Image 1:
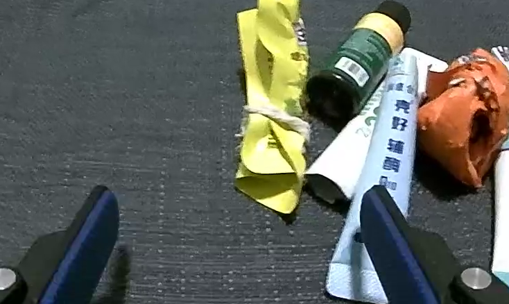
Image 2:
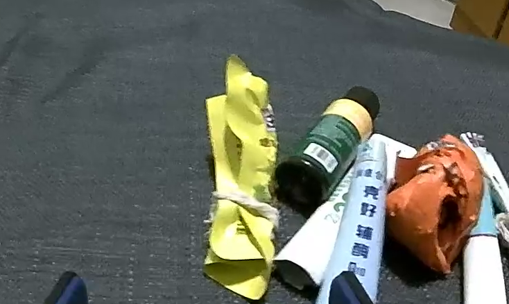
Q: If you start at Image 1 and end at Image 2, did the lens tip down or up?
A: Up
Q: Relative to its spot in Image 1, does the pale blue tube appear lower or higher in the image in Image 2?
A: Lower
